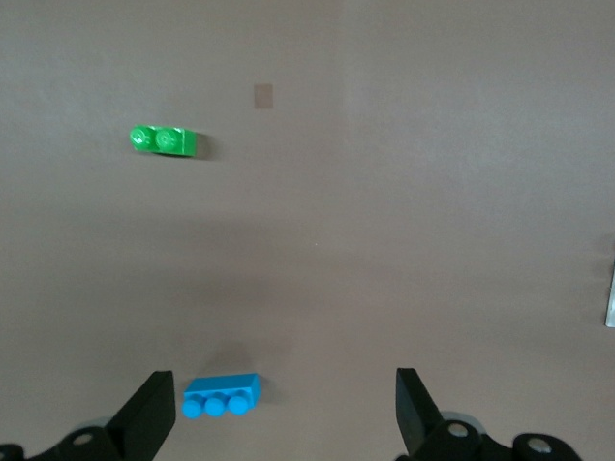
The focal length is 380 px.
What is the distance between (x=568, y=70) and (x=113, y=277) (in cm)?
64.8

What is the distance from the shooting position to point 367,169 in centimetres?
48.1

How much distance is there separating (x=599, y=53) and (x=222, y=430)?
0.703m

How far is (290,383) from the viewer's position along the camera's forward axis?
535 millimetres

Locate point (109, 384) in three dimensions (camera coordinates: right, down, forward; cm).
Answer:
(-29.7, 23.2, 55.8)

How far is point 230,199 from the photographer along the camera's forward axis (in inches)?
19.78

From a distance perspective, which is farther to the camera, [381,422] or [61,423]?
[61,423]

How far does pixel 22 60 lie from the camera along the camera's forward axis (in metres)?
0.496

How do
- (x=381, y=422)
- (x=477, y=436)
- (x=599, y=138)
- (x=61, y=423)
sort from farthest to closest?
(x=61, y=423) → (x=381, y=422) → (x=599, y=138) → (x=477, y=436)

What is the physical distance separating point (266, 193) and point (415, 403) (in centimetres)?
40.1

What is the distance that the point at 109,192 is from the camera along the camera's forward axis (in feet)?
1.688

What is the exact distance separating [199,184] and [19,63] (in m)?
0.283

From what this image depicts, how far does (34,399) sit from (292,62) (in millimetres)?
624

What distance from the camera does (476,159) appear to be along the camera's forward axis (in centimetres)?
46.9

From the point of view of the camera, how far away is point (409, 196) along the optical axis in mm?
482

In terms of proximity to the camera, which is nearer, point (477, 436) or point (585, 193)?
point (477, 436)

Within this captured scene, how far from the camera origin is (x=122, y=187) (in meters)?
0.512

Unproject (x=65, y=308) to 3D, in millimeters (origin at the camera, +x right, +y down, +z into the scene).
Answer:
(-354, 114, 545)

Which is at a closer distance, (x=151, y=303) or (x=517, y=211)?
(x=517, y=211)

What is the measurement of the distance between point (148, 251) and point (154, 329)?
0.115m

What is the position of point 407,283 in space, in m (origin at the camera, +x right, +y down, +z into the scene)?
(0.133, 0.071, 0.500)

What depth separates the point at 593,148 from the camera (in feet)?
1.493

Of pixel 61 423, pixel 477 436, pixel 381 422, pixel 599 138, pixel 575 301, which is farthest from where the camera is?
pixel 61 423
